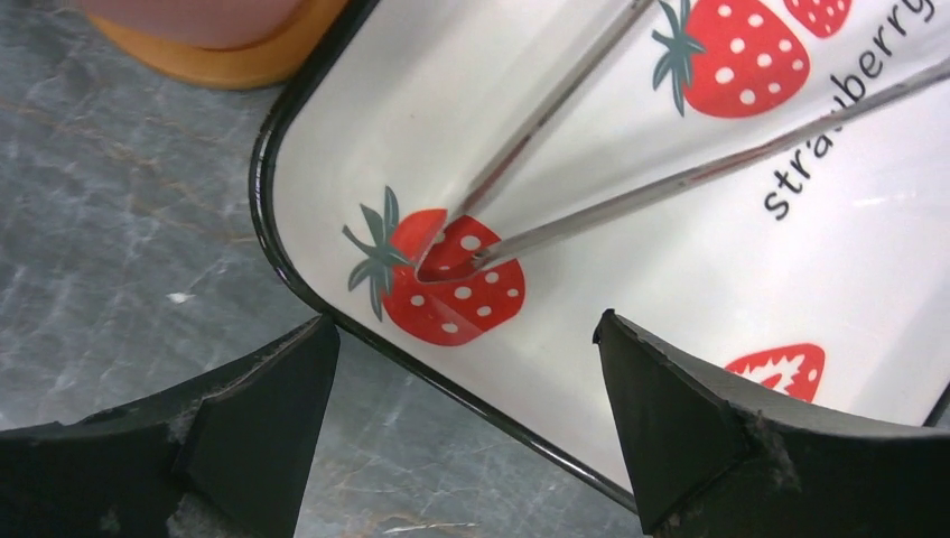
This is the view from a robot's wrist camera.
Left of the end effector or right of it, where's the brown coaster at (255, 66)?
a. left b. right
Answer: a.
What's the forward offset of the brown coaster from the fingertips along the tool axis?
a. 5.9 centimetres b. 9.0 centimetres
Answer: a.
